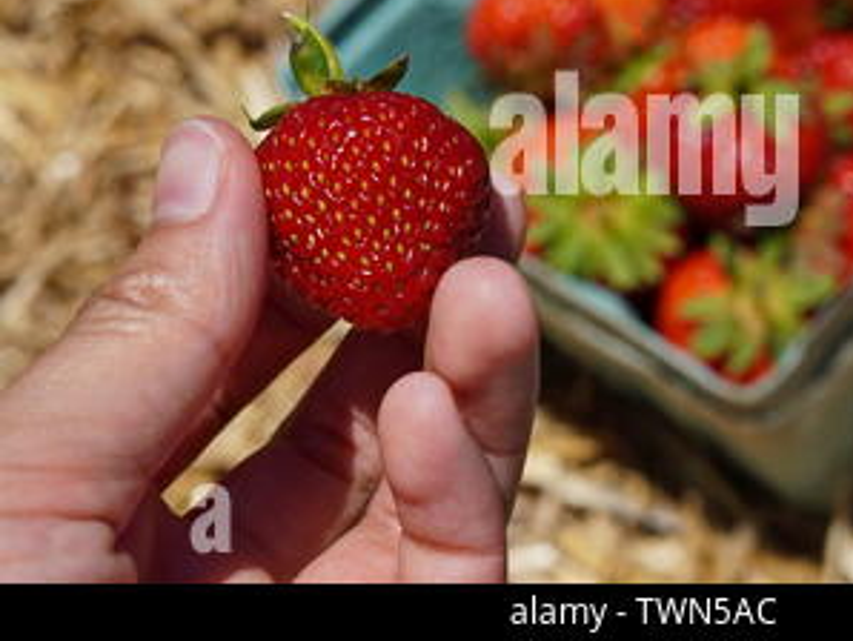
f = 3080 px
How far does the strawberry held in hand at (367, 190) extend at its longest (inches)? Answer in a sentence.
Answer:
Measured along its longest side, the strawberry held in hand at (367, 190) is about 1.7 in.
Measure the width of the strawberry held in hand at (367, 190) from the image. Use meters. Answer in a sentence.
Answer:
Side to side, the width of the strawberry held in hand at (367, 190) is about 0.030 m.
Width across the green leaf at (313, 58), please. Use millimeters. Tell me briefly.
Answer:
In reality, the green leaf at (313, 58) is 6 mm wide.
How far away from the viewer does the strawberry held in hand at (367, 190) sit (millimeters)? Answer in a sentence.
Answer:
The depth of the strawberry held in hand at (367, 190) is 409 mm.
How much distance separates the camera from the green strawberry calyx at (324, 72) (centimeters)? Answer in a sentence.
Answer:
The camera is separated from the green strawberry calyx at (324, 72) by 42.8 cm.
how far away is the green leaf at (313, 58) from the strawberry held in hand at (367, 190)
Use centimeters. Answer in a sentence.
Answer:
The direct distance between the strawberry held in hand at (367, 190) and the green leaf at (313, 58) works out to 2.7 cm.
